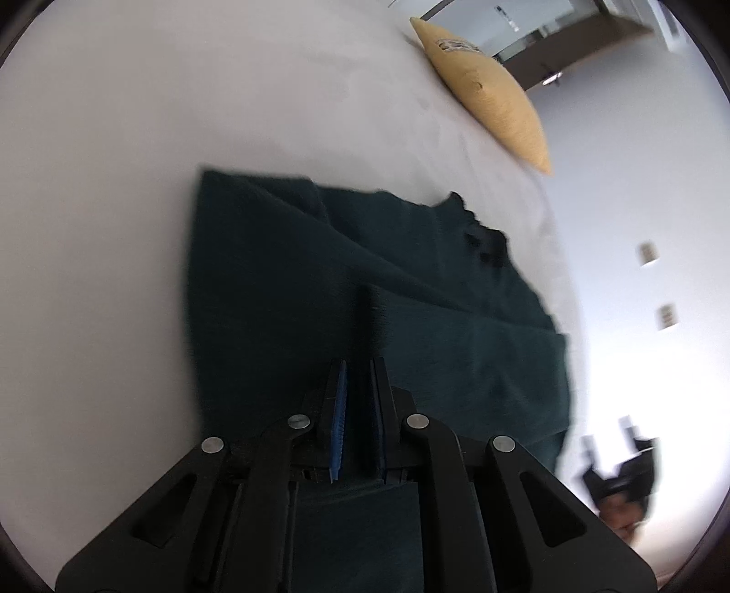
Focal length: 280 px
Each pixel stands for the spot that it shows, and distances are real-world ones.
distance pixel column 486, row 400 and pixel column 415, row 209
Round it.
That's roughly 18 cm.
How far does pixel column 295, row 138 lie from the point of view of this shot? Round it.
It's roughly 22 cm from the lens.
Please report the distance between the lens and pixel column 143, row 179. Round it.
It's 14 cm away.
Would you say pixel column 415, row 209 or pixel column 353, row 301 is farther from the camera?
My answer is pixel column 415, row 209.
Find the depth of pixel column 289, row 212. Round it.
Somewhere near 16 cm.
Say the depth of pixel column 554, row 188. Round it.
Somewhere near 151 cm.
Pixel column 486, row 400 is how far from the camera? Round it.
It's 22 cm away.
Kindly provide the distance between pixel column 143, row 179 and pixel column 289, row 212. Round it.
They're about 11 cm apart.
